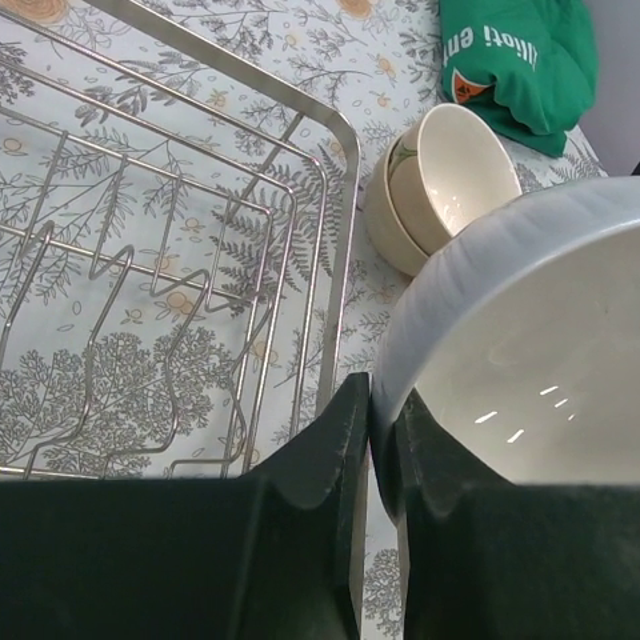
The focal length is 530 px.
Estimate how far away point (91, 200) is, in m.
0.296
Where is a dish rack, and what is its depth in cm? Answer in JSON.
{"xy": [112, 214], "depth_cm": 29.6}
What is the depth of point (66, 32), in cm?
31.2
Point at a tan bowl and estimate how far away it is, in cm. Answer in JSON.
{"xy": [388, 236], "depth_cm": 36.0}
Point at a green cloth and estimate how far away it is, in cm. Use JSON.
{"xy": [519, 56], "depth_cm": 47.5}
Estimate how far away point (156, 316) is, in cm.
30.1
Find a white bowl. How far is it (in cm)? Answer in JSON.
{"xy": [616, 330], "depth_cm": 16.0}
